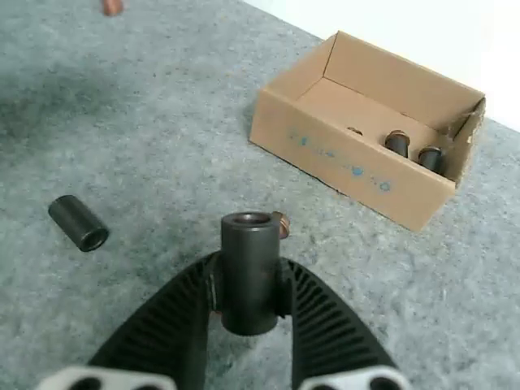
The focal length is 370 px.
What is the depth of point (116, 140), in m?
0.276
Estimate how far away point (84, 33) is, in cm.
37.0
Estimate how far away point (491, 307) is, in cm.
23.6
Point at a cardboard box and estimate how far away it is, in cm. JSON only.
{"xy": [351, 85], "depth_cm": 38.1}
